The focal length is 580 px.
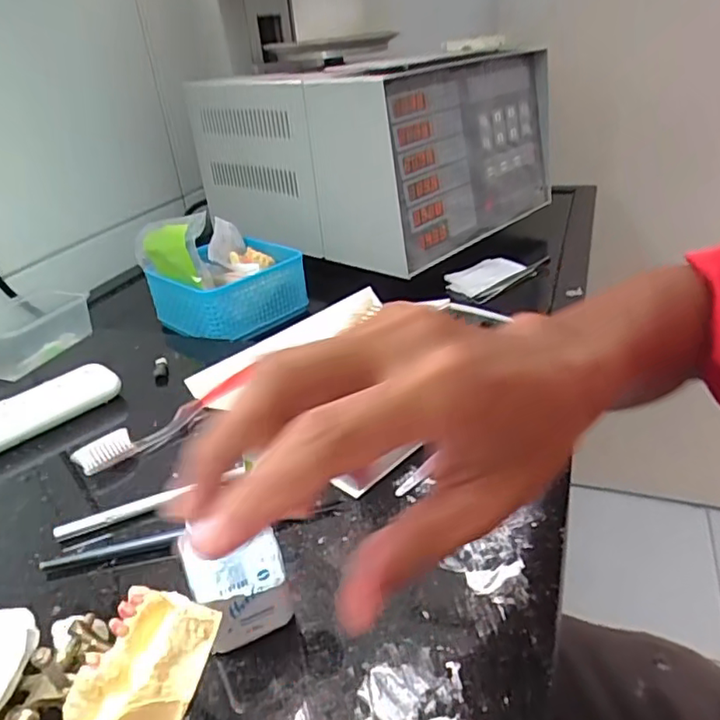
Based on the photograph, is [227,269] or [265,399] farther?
[227,269]

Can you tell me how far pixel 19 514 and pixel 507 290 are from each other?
498mm

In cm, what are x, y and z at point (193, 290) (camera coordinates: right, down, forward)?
(-15.9, -6.7, 55.9)

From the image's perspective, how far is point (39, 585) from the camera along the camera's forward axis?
0.317m

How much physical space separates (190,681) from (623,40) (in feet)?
3.697

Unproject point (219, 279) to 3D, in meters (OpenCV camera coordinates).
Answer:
(-0.145, -0.083, 0.601)

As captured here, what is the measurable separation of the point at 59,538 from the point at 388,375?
0.267 metres

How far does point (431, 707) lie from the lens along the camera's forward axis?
0.239 metres

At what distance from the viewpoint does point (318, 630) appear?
0.275m

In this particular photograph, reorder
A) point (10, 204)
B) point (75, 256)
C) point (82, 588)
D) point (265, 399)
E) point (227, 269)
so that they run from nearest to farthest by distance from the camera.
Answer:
point (265, 399), point (82, 588), point (227, 269), point (75, 256), point (10, 204)

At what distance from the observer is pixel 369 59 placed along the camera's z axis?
71.5cm

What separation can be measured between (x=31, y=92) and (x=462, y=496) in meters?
0.828

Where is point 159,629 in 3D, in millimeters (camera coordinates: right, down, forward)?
(-67, 91, 196)

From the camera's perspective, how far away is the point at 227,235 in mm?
656

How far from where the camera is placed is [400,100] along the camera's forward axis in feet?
1.925

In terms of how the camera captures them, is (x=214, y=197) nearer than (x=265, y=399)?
No

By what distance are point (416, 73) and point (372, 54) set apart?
0.157m

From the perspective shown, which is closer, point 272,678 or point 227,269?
point 272,678

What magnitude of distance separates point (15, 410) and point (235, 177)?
1.422 ft

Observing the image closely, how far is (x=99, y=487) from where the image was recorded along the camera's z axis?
0.388 m

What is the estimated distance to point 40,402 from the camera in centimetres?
45.0

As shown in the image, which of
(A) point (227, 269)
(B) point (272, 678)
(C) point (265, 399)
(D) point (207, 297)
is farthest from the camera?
(A) point (227, 269)

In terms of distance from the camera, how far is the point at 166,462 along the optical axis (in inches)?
16.30
